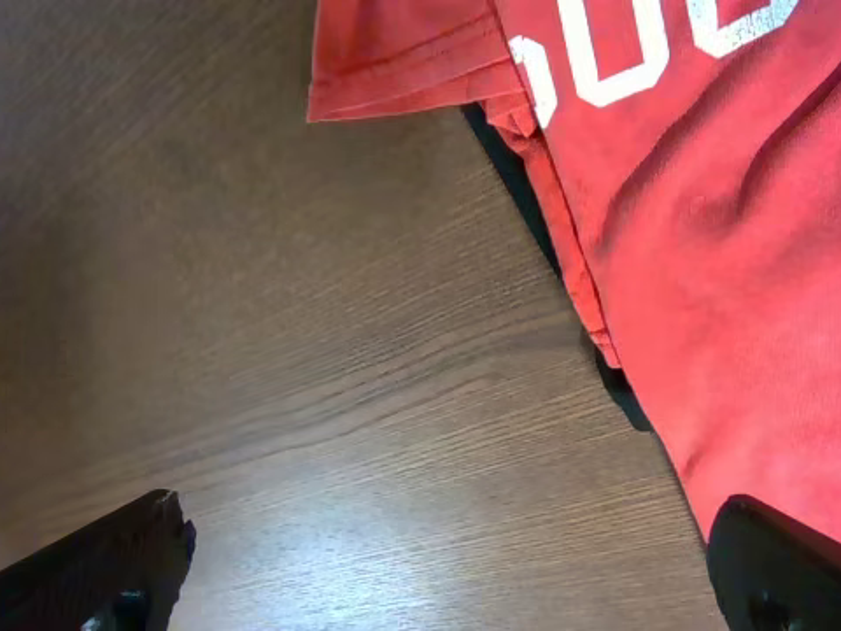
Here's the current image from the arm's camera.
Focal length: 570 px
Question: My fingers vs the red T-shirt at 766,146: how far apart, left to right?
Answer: Probably 9.3 cm right.

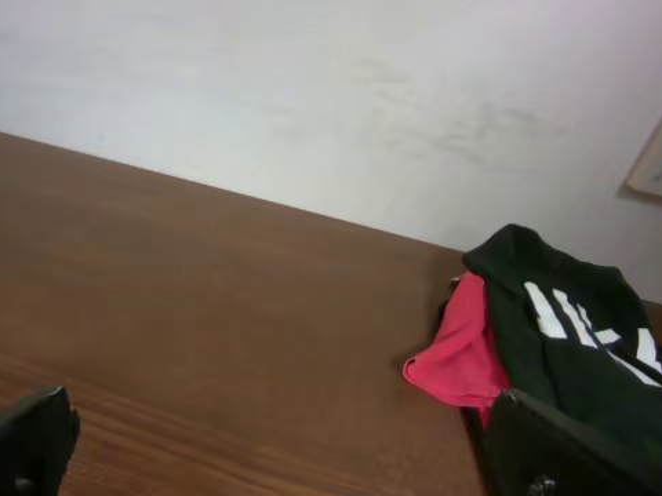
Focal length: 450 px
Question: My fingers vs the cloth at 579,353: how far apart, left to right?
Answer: Probably 24.4 cm right.

